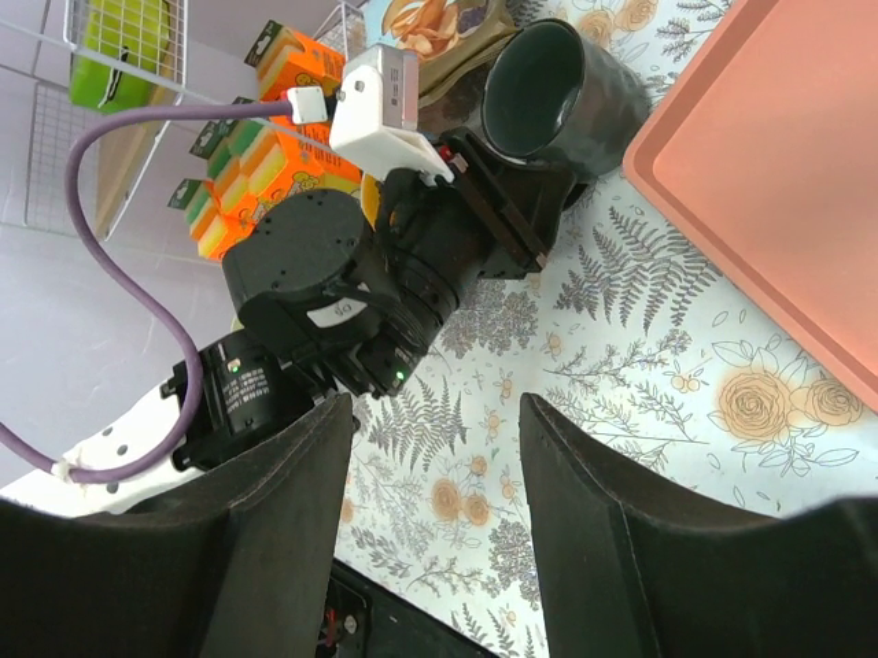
Tell me the along-axis distance from the gripper's tips to the dark mug at [541, 102].
(A) 53.1 cm
(B) 31.3 cm
Answer:
B
Lateral offset direction of the pink tray at [755, 156] relative to the TCP: left or right?
(A) right
(B) left
Answer:
A
how much do we shift the wrist sideways to center the fingers on the dark mug at [541, 102]
(A) 7.6 cm to the left
(B) 7.6 cm to the right
Answer:
B
How much farther forward along the gripper's axis is the pink tray at [755, 156] than the fingertips?
(A) 84.6 cm
(B) 10.3 cm
(C) 42.0 cm
(D) 20.8 cm
Answer:
D
